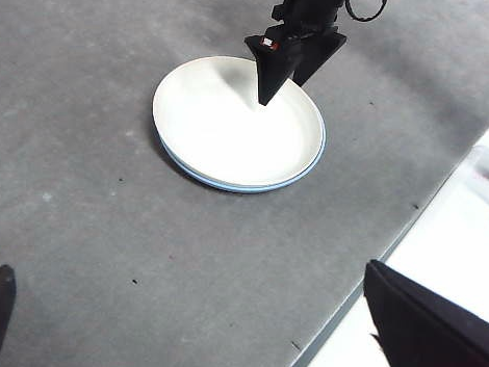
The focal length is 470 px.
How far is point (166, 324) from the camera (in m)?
0.430
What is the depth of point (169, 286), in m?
0.452
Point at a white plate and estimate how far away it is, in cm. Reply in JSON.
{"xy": [236, 143], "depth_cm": 55.3}
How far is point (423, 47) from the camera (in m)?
0.708
